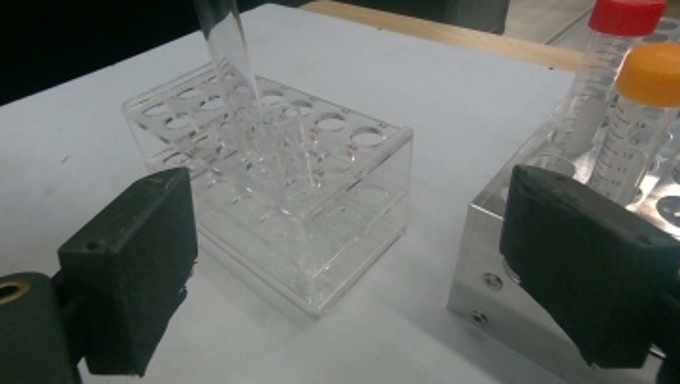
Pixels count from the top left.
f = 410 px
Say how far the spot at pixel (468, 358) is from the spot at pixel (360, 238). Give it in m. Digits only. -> 0.075
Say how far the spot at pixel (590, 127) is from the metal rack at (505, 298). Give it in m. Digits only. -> 0.080
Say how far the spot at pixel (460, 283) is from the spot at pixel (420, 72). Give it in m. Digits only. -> 0.269
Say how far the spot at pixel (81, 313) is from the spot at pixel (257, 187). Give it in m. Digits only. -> 0.122
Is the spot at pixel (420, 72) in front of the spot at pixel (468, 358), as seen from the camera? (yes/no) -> no
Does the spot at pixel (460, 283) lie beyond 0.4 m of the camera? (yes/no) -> no
